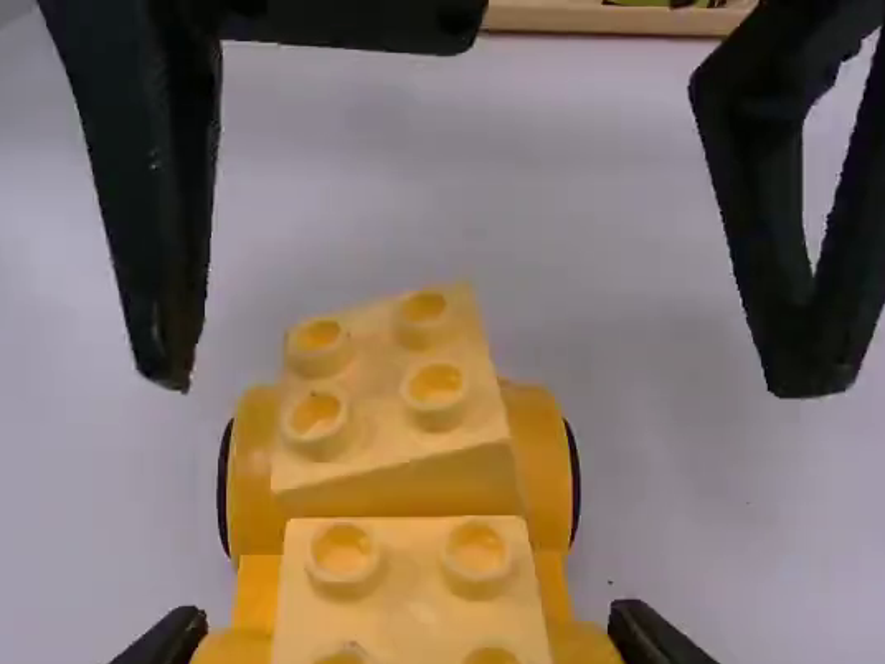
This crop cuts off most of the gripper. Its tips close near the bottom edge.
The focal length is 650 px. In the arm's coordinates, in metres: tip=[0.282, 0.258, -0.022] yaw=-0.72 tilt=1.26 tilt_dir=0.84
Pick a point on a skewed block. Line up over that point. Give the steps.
Skewed block: at (392, 400)
Where the gripper would land: (416, 641)
Offset right in the picture ≈ -0.004 m
Offset up in the picture ≈ 0.021 m
Picture right, in the arm's axes = (cos(yaw), sin(yaw)) = (cos(-0.72), sin(-0.72)) = (0.752, -0.659)
Picture up, in the arm's axes = (-sin(yaw), cos(yaw)) = (0.659, 0.752)
Move = offset right * picture right + offset up * picture up = -0.004 * (0.752, -0.659) + 0.021 * (0.659, 0.752) = (0.011, 0.018) m
New position = tip + move = (0.282, 0.258) + (0.011, 0.018) = (0.293, 0.276) m
Length of the move = sqrt(0.011^2 + 0.018^2) = 0.021 m
Lined up to begin with (within 0.02 m)? 0.021 >= 0.02, so no
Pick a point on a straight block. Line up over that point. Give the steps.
Straight block: at (410, 635)
Where the gripper would land: (416, 641)
Offset right in the picture ≈ -0.001 m
Offset up in the picture ≈ -0.011 m
Picture right, in the arm's axes = (cos(yaw), sin(yaw)) = (cos(-0.72), sin(-0.72)) = (0.752, -0.659)
Picture up, in the arm's axes = (-sin(yaw), cos(yaw)) = (0.659, 0.752)
Move = offset right * picture right + offset up * picture up = -0.001 * (0.752, -0.659) + (-0.011) * (0.659, 0.752) = (-0.008, -0.008) m
New position = tip + move = (0.282, 0.258) + (-0.008, -0.008) = (0.274, 0.250) m
Length of the move = sqrt((-0.008)^2 + (-0.008)^2) = 0.011 m
Lined up to begin with (within 0.02 m)? 0.011 < 0.02, so yes
